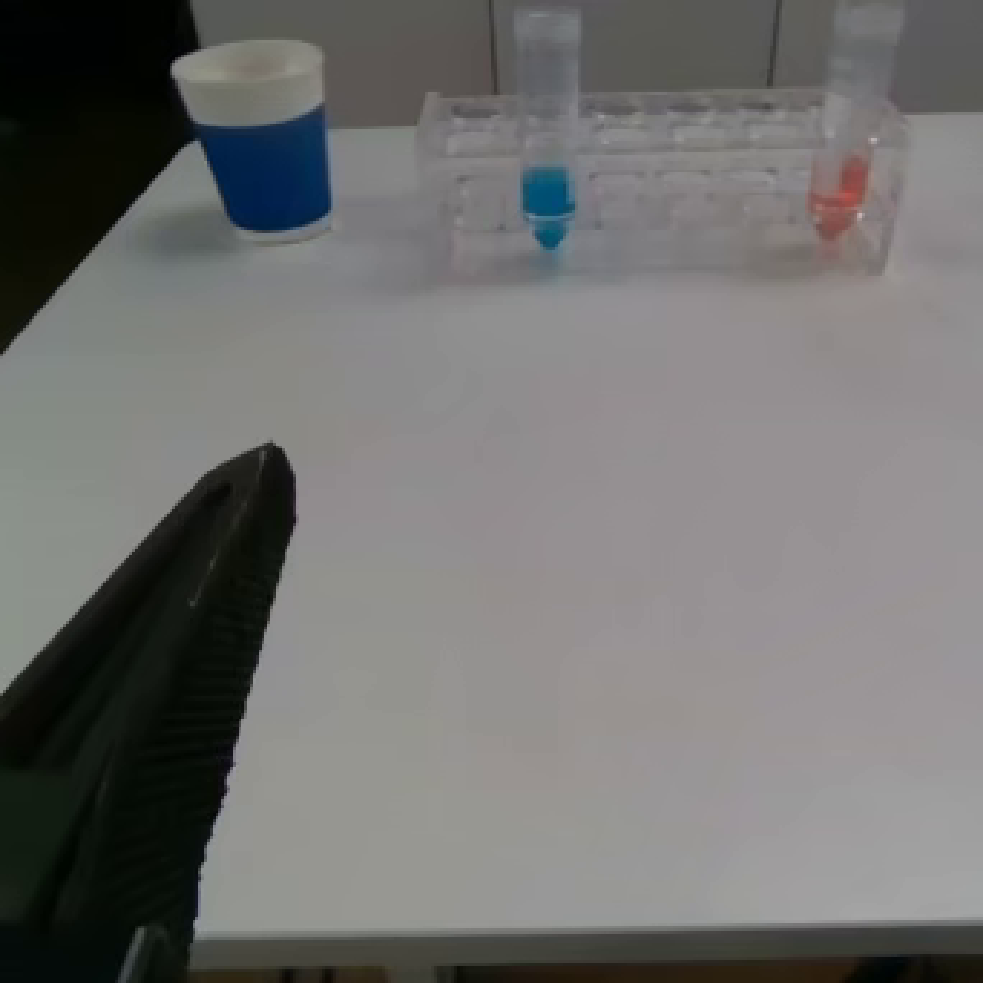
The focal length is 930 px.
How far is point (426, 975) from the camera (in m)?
0.241
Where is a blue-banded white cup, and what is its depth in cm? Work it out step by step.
Location: (251, 84)
Edge pixels: (203, 145), (324, 138)
Size in the image = √((324 − 203)² + (145 − 138)²) = 121 px
Actual size ≈ 6.3 cm
Distance from the camera = focal length × actual size / size in the image = 930 × 6.3 / 121 = 48.4 cm
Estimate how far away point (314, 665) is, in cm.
29.3
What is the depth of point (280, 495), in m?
0.110
